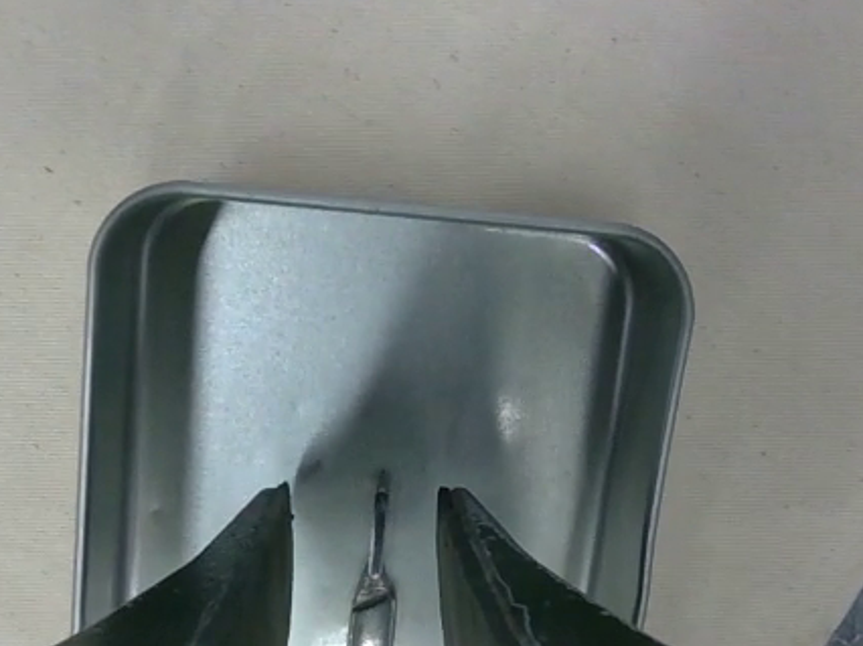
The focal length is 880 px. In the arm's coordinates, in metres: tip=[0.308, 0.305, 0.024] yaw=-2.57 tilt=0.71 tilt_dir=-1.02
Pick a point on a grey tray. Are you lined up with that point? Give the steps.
Grey tray: pixel (331, 341)
Where the gripper would land if lowered vertically: (362, 488)
Gap right in the image ~ -0.005 m
Gap up in the image ~ 0.027 m
Image right, in the arm's axes = (cos(yaw), sin(yaw)) = (cos(-2.57), sin(-2.57)) = (-0.841, -0.541)
Image up, in the arm's axes = (-sin(yaw), cos(yaw)) = (0.541, -0.841)
Move = gap right * image right + gap up * image up = -0.005 * (-0.841, -0.541) + 0.027 * (0.541, -0.841) = (0.019, -0.020) m
New position = tip + move = (0.308, 0.305) + (0.019, -0.020) = (0.327, 0.285) m
Length of the move = sqrt(0.019**2 + (-0.020)**2) = 0.028 m
Lined up (within 0.02 m)? 0.028 >= 0.02, so no
